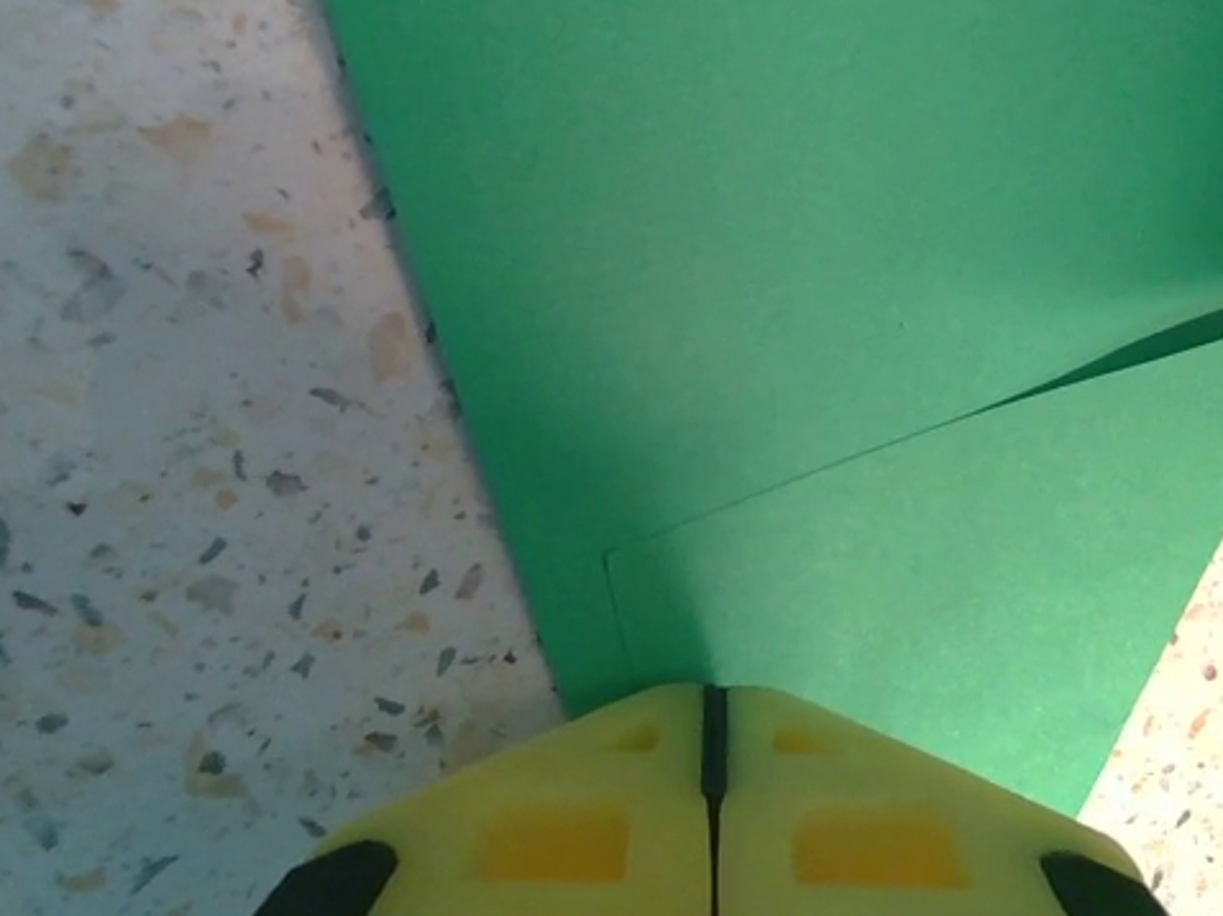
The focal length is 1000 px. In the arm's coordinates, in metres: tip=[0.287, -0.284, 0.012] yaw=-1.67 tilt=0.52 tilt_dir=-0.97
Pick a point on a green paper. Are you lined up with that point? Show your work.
Green paper: at (825, 111)
Where the gripper would land: (706, 725)
Error right in the picture ≈ 0.010 m
Error up in the picture ≈ 0.057 m
Picture right, in the arm's axes = (cos(yaw), sin(yaw)) = (cos(-1.67), sin(-1.67)) = (-0.099, -0.995)
Picture up, in the arm's axes = (-sin(yaw), cos(yaw)) = (0.995, -0.099)
Move = error right × picture right + error up × picture up = 0.010 × (-0.099, -0.995) + 0.057 × (0.995, -0.099) = (0.056, -0.016) m
New position = tip + move = (0.287, -0.284) + (0.056, -0.016) = (0.343, -0.300) m
Distance to move = √(0.056² + (-0.016)²) = 0.058 m
Lined up (within 0.02 m)? 0.058 ≥ 0.02, so no
